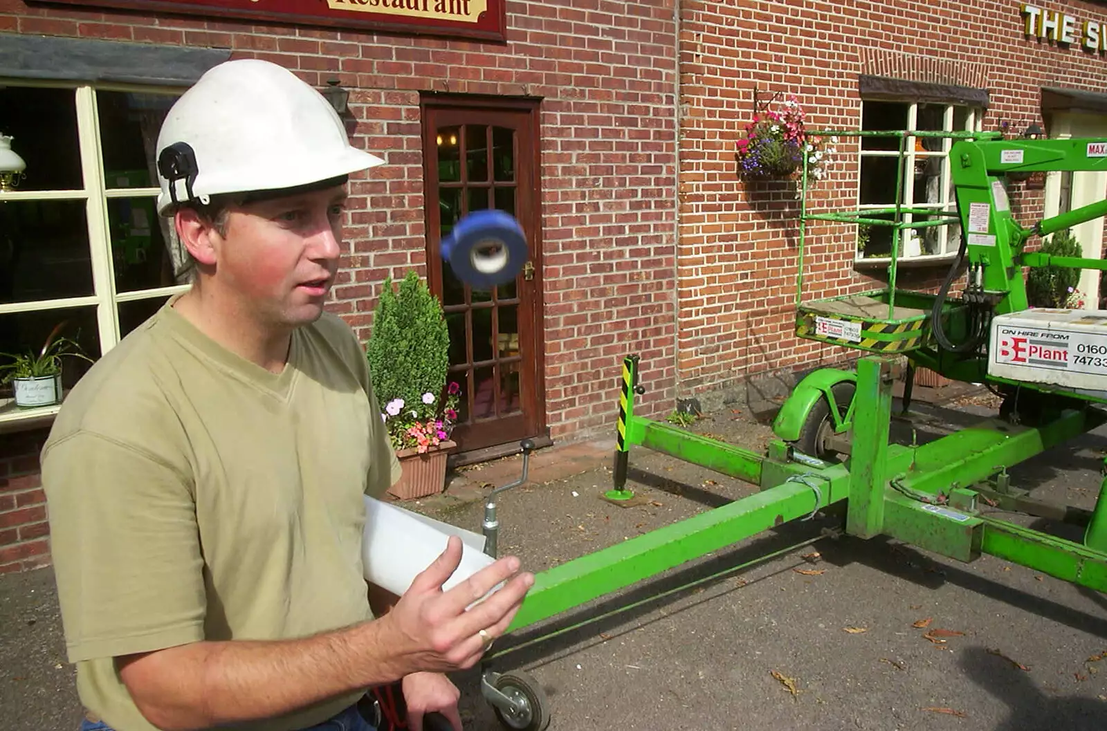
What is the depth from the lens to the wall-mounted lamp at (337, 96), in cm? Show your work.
Edge pixels: (327, 82), (348, 109)
Real span parallel to the image plane ≈ 21.3 cm
Span in pixels = √((348 - 327)² + (109 - 82)²) = 34 px
Focal length ≈ 860 px
Depth = focal length · real span / span in pixels = 860 · 21.3 / 34 = 538.8 cm
